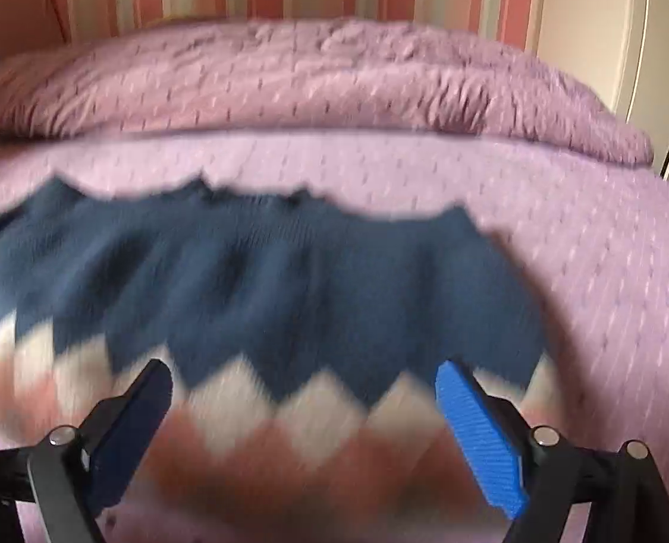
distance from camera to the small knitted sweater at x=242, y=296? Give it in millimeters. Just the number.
253
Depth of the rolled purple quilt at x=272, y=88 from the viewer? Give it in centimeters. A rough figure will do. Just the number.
53
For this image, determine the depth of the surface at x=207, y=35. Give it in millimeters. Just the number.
590
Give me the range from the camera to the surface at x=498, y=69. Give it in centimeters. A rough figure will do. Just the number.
68
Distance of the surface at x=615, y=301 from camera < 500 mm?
yes
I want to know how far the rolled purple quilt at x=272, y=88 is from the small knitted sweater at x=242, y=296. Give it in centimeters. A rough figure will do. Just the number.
42
